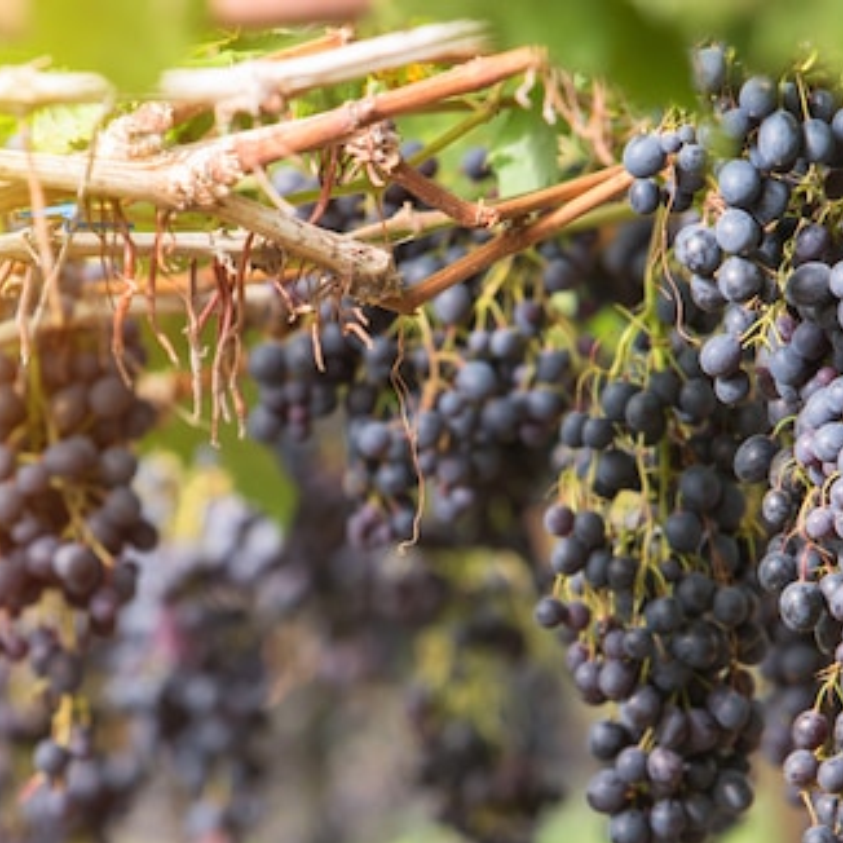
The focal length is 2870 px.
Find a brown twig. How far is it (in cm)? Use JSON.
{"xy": [515, 241], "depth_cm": 107.9}
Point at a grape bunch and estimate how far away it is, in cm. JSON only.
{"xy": [841, 427], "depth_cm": 95.7}
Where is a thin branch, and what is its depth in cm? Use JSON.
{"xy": [148, 187], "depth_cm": 97.1}
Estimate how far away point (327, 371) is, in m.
1.210
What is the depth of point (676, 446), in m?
1.116
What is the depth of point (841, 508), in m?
0.955
